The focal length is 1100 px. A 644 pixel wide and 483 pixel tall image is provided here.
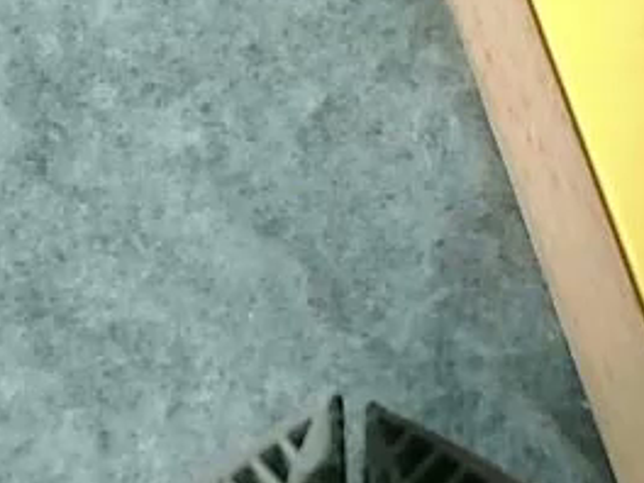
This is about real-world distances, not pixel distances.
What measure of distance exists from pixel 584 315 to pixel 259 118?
5.2 centimetres

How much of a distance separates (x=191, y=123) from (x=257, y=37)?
0.015m

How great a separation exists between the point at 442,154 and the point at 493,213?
0.035 ft

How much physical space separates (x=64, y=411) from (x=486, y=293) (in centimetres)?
5.7

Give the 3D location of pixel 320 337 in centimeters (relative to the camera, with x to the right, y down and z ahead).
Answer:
(0.0, 1.2, 14.3)

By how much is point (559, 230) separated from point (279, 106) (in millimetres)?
43

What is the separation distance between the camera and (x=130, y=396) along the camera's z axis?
0.147 m

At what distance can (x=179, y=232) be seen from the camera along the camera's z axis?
0.151 metres

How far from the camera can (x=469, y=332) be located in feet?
0.456

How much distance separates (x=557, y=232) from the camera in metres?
0.136

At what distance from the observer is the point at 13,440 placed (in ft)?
0.488

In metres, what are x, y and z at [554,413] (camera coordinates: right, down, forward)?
(0.029, 0.021, 0.134)

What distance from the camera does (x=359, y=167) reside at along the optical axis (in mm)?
148

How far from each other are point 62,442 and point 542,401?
0.062 m

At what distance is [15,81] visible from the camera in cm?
16.3

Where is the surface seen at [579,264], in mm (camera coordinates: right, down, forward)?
(32, 3, 134)

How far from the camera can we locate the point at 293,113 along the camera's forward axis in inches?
5.98

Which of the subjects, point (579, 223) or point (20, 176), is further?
point (20, 176)

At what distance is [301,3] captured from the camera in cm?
15.6
